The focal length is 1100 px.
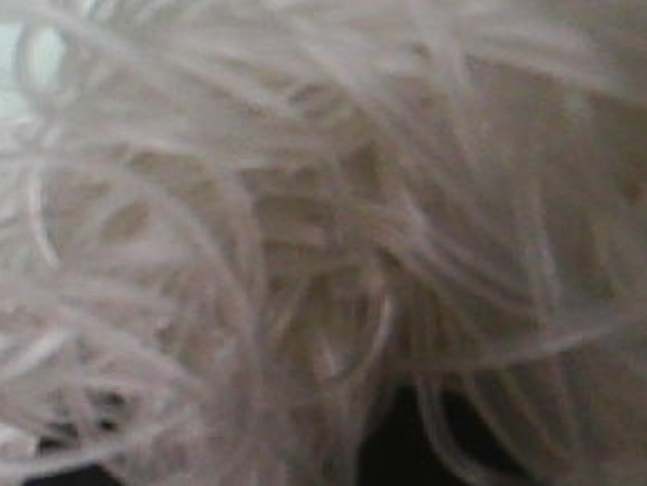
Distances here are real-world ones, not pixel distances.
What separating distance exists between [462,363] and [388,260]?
12mm

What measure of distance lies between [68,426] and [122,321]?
1.1 cm

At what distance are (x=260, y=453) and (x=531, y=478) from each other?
23 millimetres

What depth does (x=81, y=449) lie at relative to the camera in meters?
0.10

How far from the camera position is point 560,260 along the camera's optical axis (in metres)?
0.11

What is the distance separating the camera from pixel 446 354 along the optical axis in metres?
0.11

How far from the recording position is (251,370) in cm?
10.0

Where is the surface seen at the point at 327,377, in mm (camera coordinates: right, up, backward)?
(0, -12, -102)

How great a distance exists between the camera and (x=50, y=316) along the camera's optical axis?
0.10 m

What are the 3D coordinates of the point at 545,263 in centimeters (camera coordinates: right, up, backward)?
(2.1, -0.2, -10.9)

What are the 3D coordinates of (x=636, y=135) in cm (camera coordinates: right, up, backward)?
(3.2, 1.1, -11.5)

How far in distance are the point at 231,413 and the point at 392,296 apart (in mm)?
20

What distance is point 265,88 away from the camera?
0.11m

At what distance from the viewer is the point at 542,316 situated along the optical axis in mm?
108

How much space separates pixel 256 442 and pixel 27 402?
0.02m

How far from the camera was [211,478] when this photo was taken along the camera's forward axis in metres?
0.10

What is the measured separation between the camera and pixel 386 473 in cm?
9.6

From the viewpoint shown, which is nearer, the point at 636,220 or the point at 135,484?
the point at 135,484
